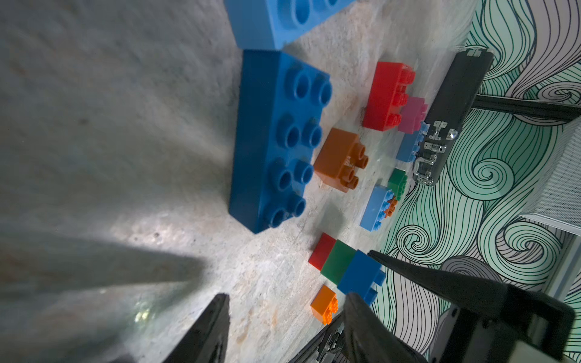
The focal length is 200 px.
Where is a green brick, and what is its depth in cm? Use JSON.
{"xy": [342, 255], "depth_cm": 17.8}
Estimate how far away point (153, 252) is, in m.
0.074
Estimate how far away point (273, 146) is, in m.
0.075
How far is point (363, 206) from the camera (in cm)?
30.7
